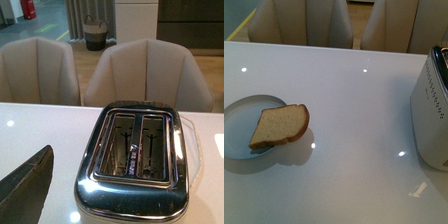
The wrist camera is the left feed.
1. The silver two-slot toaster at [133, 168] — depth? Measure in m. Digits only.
0.296
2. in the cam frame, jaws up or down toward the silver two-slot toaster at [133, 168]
down
